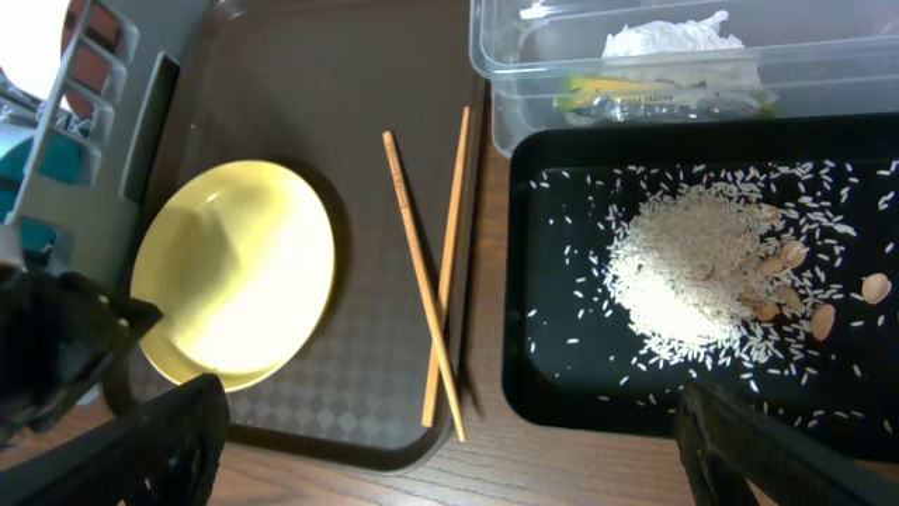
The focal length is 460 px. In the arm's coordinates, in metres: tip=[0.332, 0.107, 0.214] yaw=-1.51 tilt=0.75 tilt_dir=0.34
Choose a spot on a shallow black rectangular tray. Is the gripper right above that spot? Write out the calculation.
Shallow black rectangular tray: pixel (559, 374)
Where the gripper would land: (528, 398)
Error right in the picture ≈ 0.020 m
Error up in the picture ≈ 0.015 m
Picture right, in the arm's axes = (cos(yaw), sin(yaw)) = (cos(-1.51), sin(-1.51)) = (0.061, -0.998)
Picture up, in the arm's axes = (-sin(yaw), cos(yaw)) = (0.998, 0.061)
Move = error right · picture right + error up · picture up = 0.020 · (0.061, -0.998) + 0.015 · (0.998, 0.061) = (0.016, -0.019) m
Target = tip + move = (0.332, 0.107) + (0.016, -0.019) = (0.348, 0.088) m
Length of the move = √(0.016² + (-0.019)²) = 0.025 m
Lined up (within 0.02 m)? 0.025 ≥ 0.02, so no
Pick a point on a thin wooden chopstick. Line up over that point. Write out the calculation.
Thin wooden chopstick: pixel (426, 287)
Where the gripper would land: (528, 398)
Error right in the picture ≈ -0.070 m
Error up in the picture ≈ 0.075 m
Picture right, in the arm's axes = (cos(yaw), sin(yaw)) = (cos(-1.51), sin(-1.51)) = (0.061, -0.998)
Picture up, in the arm's axes = (-sin(yaw), cos(yaw)) = (0.998, 0.061)
Move = error right · picture right + error up · picture up = -0.070 · (0.061, -0.998) + 0.075 · (0.998, 0.061) = (0.071, 0.074) m
Target = tip + move = (0.332, 0.107) + (0.071, 0.074) = (0.403, 0.181) m
Length of the move = √(0.071² + 0.074²) = 0.103 m
Lined up already (within 0.02 m)? 0.103 ≥ 0.02, so no
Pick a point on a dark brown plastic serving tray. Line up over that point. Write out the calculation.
Dark brown plastic serving tray: pixel (311, 75)
Where the gripper would land: (528, 398)
Error right in the picture ≈ -0.184 m
Error up in the picture ≈ 0.276 m
Picture right, in the arm's axes = (cos(yaw), sin(yaw)) = (cos(-1.51), sin(-1.51)) = (0.061, -0.998)
Picture up, in the arm's axes = (-sin(yaw), cos(yaw)) = (0.998, 0.061)
Move = error right · picture right + error up · picture up = -0.184 · (0.061, -0.998) + 0.276 · (0.998, 0.061) = (0.264, 0.200) m
Target = tip + move = (0.332, 0.107) + (0.264, 0.200) = (0.596, 0.307) m
Length of the move = √(0.264² + 0.200²) = 0.331 m
Lined up already (within 0.02 m)? 0.331 ≥ 0.02, so no
